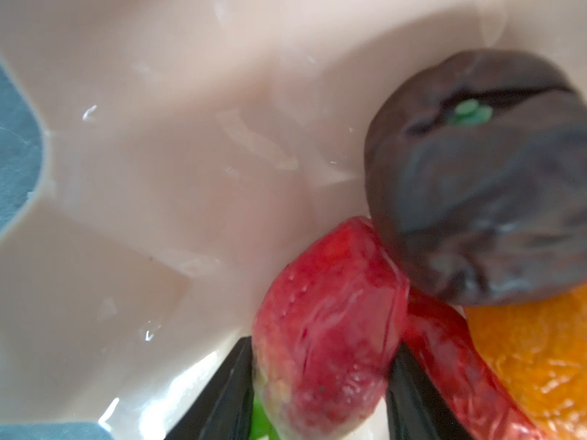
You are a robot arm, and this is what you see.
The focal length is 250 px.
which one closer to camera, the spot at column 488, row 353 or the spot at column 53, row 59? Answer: The spot at column 53, row 59.
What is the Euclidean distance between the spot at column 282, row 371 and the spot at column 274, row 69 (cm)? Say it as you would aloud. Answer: Eight centimetres.
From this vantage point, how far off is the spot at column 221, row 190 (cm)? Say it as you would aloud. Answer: Eight centimetres.
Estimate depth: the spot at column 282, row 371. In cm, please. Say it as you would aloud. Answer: Seven centimetres.
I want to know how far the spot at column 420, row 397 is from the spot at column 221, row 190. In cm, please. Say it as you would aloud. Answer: Eight centimetres.
